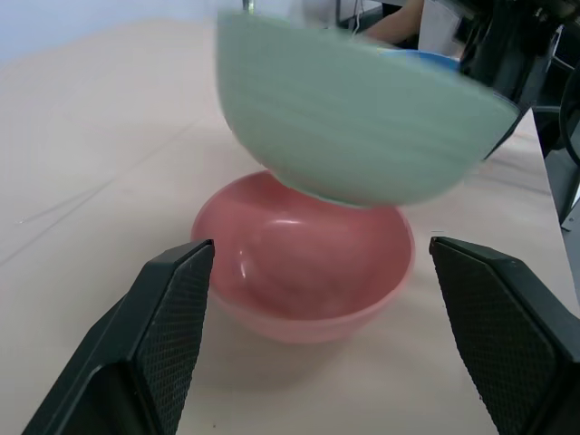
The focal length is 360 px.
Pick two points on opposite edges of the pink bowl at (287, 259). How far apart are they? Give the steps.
Real span ≈ 12.4 cm
Opposite edges: (191, 233), (398, 291)
Span in the image = √((398 - 191)² + (291 - 233)²) = 215 px
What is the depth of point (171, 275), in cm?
7.2
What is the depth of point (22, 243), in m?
0.275
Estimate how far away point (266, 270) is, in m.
0.242
